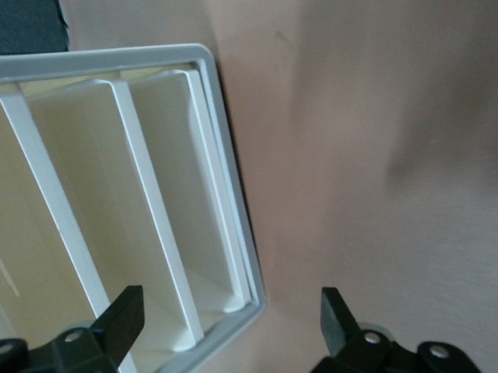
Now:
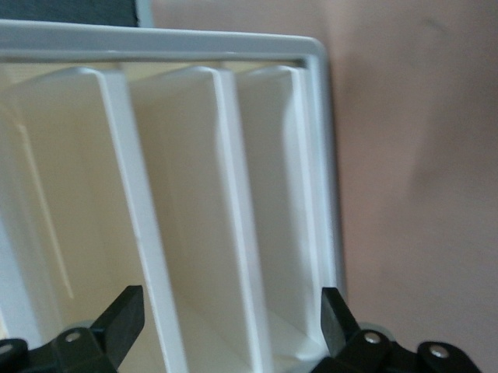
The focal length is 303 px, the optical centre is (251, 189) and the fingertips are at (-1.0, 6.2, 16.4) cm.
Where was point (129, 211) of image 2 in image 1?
[47, 209]
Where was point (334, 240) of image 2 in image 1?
[239, 210]
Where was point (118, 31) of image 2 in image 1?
[9, 59]
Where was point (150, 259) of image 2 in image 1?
[72, 246]
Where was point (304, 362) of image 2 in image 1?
[230, 314]
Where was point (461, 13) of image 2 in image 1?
[296, 30]
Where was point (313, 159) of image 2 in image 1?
[215, 146]
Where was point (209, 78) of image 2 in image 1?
[108, 87]
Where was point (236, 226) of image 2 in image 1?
[150, 210]
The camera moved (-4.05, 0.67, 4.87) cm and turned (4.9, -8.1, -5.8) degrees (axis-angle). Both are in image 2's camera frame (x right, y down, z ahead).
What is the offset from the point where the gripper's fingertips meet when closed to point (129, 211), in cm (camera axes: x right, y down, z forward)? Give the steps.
In image 1: (47, 209)
Lens distortion: small, but the parallax is too slight for a reliable depth
Estimated depth ≈ 17.2 cm
Right of the camera = (x - centre x) · depth / focal length = (129 - 251) · 17.2 / 303 = -6.9 cm
Down from the camera = (y - centre y) · depth / focal length = (211 - 189) · 17.2 / 303 = 1.2 cm
From the fingertips = (right, down, depth) - fingertips = (-6.9, 1.2, 17.2) - (-1.0, 6.2, 16.4) = (-5.9, -5.0, 0.8) cm
Between the fingers? no
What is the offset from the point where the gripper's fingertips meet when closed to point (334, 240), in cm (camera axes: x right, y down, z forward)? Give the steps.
In image 1: (239, 210)
Lens distortion: small
With the camera's turn undone = (239, 210) rotated by (-4.9, 8.1, 5.8) degrees = (279, 237)
Shift in x = 279 - 334 = -55 px
Pixels from centre = 279 - 251 = 28 px
Depth = (focal length · move right - pixels from centre · move ahead) / shift = (303 · (-4.05) - 28 · 4.87) / (-55) = (-1227.15 - 136.36) / (-55) = -1363.51 / (-55) = 24.8 cm
Right of the camera = (x - centre x) · depth / focal length = (334 - 251) · 24.8 / 303 = 6.8 cm
Down from the camera = (y - centre y) · depth / focal length = (240 - 189) · 24.8 / 303 = 4.2 cm
From the fingertips = (right, down, depth) - fingertips = (6.8, 4.2, 24.8) - (-1.0, 6.2, 16.4) = (7.8, -2.0, 8.4) cm
Between the fingers? no
